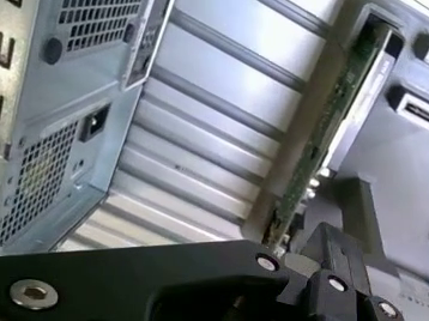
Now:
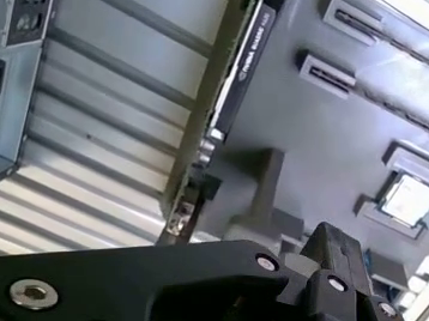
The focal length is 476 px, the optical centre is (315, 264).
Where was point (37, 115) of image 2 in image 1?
[131, 148]
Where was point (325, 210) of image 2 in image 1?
[402, 235]
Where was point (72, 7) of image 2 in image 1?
[173, 46]
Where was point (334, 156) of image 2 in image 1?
[417, 185]
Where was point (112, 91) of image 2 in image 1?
[204, 124]
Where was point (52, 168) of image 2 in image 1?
[139, 197]
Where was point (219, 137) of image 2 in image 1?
[327, 174]
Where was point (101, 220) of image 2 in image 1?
hidden
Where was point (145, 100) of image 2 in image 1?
[236, 132]
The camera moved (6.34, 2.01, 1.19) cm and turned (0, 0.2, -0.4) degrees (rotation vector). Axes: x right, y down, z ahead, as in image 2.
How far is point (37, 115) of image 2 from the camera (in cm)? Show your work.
Match in image 1: (131, 148)
Lens distortion: small
With the camera's turn undone = (131, 148) rotated by (0, -0.2, 0.4) degrees = (130, 147)
Disparity in x = 130 - 37 = 93 px
Pixels from centre = 130 - 315 = -185 px
Depth = (focal length × move right - pixels from centre × move ahead) / disparity = (476 × 6.34 - (-185) × 1.19) / 93 = (3017.84 - (-220.15)) / 93 = 3237.99 / 93 = 34.8 cm
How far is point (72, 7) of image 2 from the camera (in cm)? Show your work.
Match in image 1: (173, 46)
Lens distortion: small
With the camera's turn undone = (173, 46) rotated by (0, -0.2, 0.4) degrees = (173, 45)
Disparity in x = 173 - 72 = 101 px
Pixels from centre = 173 - 315 = -142 px
Depth = (focal length × move right - pixels from centre × move ahead) / disparity = (476 × 6.34 - (-142) × 1.19) / 101 = (3017.84 - (-168.98)) / 101 = 3186.82 / 101 = 31.6 cm
